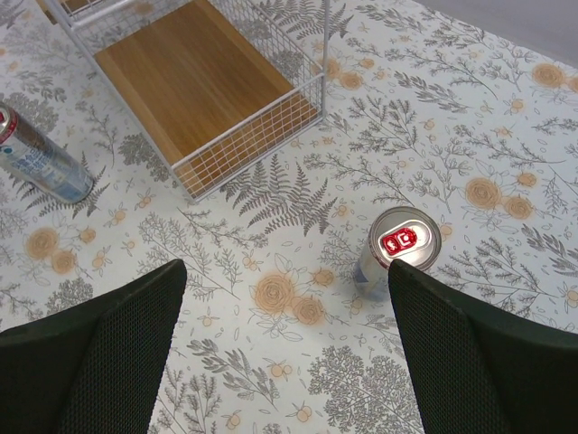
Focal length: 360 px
Operator: What lateral offset do the fingertips have to make up to be aligned with the bottom tier at (203, 86)?
(A) left by 11.6 centimetres
(B) right by 11.6 centimetres
Robot: A
Operator: The bottom tier at (203, 86): how far in front of the fingers, along the direction the hand points?
(A) 25.7 centimetres
(B) 36.4 centimetres
Robot: B
